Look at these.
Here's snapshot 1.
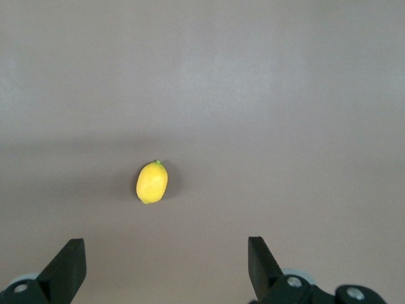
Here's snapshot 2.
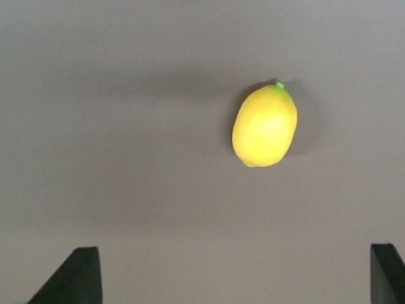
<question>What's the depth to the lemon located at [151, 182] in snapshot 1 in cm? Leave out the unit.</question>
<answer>55.2</answer>
